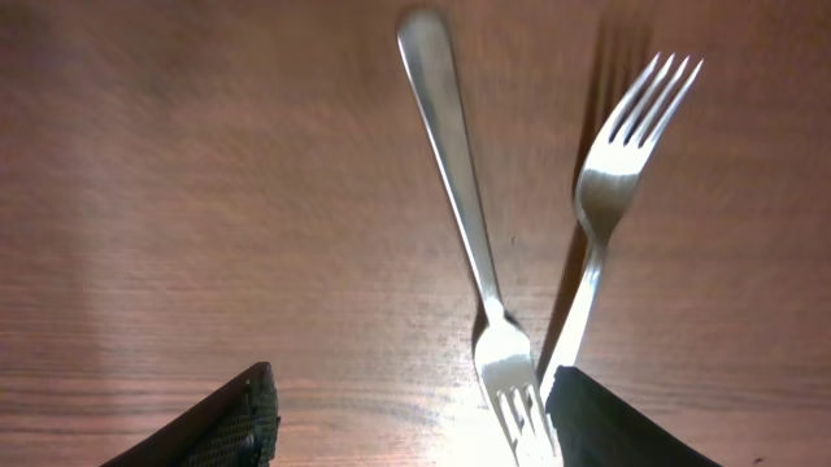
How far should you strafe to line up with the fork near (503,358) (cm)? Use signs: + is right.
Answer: 4.1
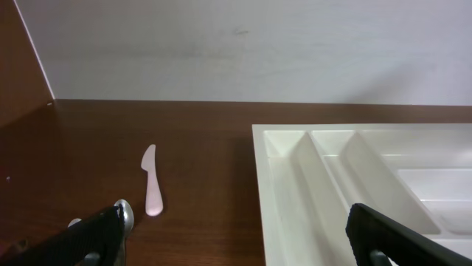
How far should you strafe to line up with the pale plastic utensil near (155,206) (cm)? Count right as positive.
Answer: -10.5
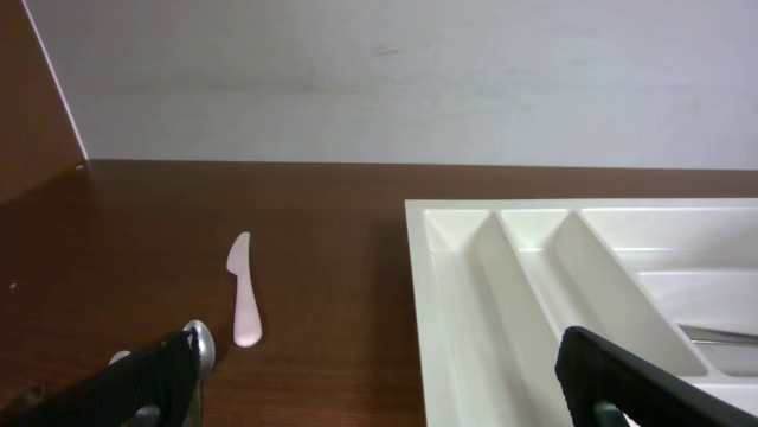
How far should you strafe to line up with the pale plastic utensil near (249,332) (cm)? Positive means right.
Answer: -10.4
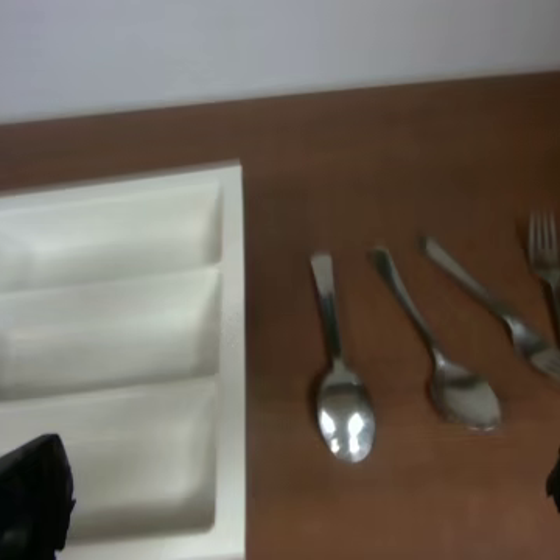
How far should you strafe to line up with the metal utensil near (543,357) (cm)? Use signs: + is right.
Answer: 17.8
